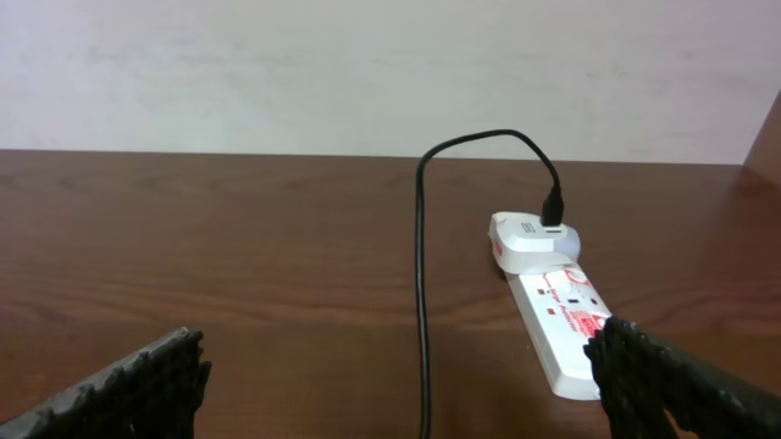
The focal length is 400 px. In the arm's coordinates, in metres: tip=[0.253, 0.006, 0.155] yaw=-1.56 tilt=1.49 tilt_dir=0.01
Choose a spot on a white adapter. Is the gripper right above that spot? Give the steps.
White adapter: at (531, 238)
Going straight down, the gripper lands: below the picture
Error right in the picture ≈ 0.119 m
Error up in the picture ≈ 0.213 m
Picture right, in the arm's axes = (cos(yaw), sin(yaw)) = (cos(-1.56), sin(-1.56)) = (0.011, -1.000)
Picture up, in the arm's axes = (-sin(yaw), cos(yaw)) = (1.000, 0.011)
Move = error right * picture right + error up * picture up = 0.119 * (0.011, -1.000) + 0.213 * (1.000, 0.011) = (0.214, -0.117) m
Target = tip + move = (0.253, 0.006) + (0.214, -0.117) = (0.467, -0.111) m
Distance to move = sqrt(0.214^2 + (-0.117)^2) = 0.244 m
Lined up (within 0.02 m)? 0.244 >= 0.02, so no
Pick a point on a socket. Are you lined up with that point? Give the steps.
Socket: at (564, 320)
Going straight down, the gripper lands: below the picture
Error right in the picture ≈ 0.134 m
Error up in the picture ≈ 0.156 m
Picture right, in the arm's axes = (cos(yaw), sin(yaw)) = (cos(-1.56), sin(-1.56)) = (0.011, -1.000)
Picture up, in the arm's axes = (-sin(yaw), cos(yaw)) = (1.000, 0.011)
Move = error right * picture right + error up * picture up = 0.134 * (0.011, -1.000) + 0.156 * (1.000, 0.011) = (0.157, -0.132) m
Target = tip + move = (0.253, 0.006) + (0.157, -0.132) = (0.410, -0.126) m
Distance to move = sqrt(0.157^2 + (-0.132)^2) = 0.205 m
Lined up (within 0.02 m)? 0.205 >= 0.02, so no
